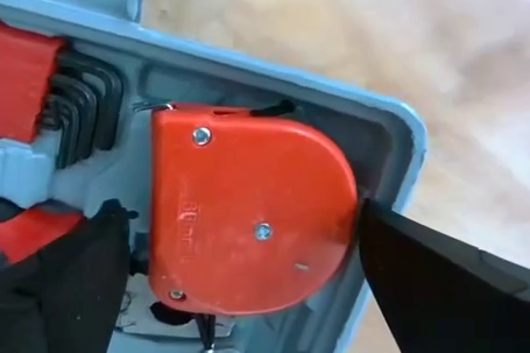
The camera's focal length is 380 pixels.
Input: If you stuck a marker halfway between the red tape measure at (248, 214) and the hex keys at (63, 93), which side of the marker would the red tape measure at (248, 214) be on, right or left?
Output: Right
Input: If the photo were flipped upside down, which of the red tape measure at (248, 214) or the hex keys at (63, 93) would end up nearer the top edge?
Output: The red tape measure
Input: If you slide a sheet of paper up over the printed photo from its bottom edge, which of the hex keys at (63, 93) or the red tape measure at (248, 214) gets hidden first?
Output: The red tape measure
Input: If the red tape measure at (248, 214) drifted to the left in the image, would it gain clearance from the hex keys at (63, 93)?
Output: No
